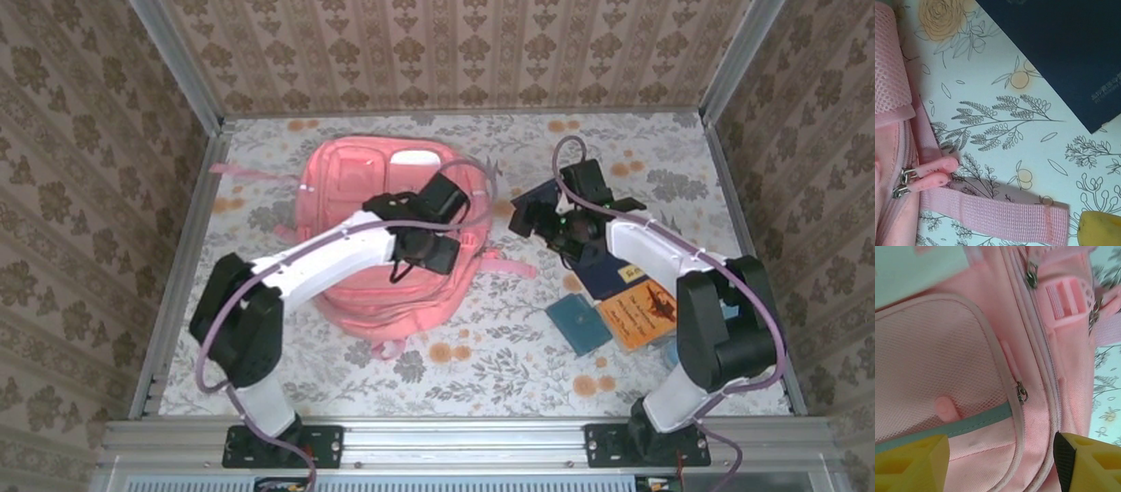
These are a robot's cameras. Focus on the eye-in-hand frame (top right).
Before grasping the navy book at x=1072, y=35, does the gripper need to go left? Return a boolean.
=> false
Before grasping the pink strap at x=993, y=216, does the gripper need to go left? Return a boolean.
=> false
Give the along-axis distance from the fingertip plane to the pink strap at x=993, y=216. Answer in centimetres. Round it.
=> roughly 6 cm
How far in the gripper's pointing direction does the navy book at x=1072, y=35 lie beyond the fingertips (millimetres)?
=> roughly 61 mm
